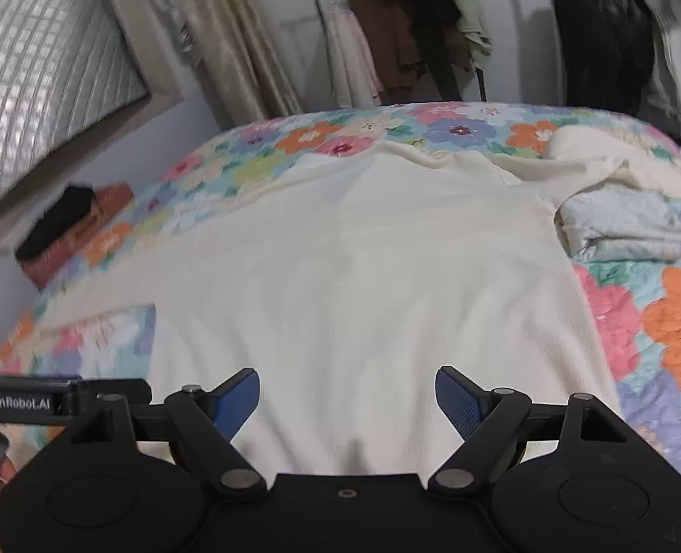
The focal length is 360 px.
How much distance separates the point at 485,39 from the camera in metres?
0.920

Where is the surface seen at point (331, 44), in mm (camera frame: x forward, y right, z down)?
(1059, -30, -788)

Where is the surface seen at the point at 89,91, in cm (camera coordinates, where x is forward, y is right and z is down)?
(98.1, -92.0, -69.6)

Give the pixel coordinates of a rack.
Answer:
(315, 5)

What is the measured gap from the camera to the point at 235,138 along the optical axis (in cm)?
106.9

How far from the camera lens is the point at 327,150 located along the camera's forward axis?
2.506 ft

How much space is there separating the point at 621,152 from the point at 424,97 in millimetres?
841

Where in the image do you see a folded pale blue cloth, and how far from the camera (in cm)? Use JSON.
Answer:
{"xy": [621, 227], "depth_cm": 33.3}

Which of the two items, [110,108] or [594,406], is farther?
[110,108]

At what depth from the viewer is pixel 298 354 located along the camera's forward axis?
14.72 inches

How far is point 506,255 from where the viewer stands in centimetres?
39.1

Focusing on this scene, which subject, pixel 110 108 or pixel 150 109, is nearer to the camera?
pixel 110 108

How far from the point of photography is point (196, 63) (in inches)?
54.30

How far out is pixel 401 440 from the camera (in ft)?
0.915

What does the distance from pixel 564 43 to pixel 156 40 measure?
5.243ft

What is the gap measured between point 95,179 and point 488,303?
142.8 centimetres

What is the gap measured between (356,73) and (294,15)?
2.067 ft

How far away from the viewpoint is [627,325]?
0.280 m
